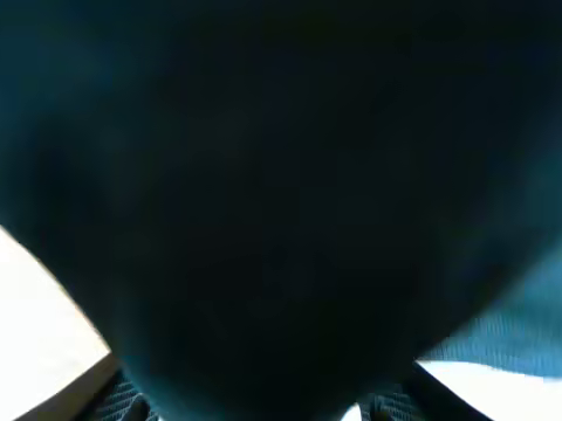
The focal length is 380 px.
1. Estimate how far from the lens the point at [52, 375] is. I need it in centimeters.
13cm
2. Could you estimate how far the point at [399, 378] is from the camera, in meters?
0.07m
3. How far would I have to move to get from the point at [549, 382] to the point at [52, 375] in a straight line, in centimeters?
17cm
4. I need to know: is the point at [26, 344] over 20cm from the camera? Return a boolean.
false
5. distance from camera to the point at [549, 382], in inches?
5in
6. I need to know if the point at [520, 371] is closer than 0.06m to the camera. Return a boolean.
false
